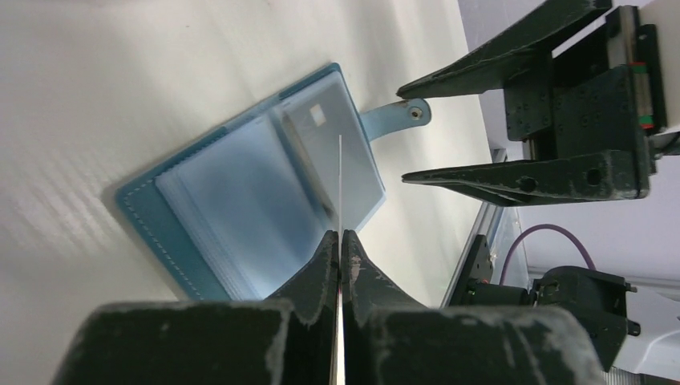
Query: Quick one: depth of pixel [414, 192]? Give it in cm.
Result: around 32.0 cm
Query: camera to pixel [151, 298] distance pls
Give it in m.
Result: around 0.137 m
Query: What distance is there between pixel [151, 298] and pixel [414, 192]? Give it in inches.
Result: around 9.2 in
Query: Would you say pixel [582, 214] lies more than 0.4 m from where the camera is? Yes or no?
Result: yes
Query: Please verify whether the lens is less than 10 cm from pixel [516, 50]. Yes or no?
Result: no
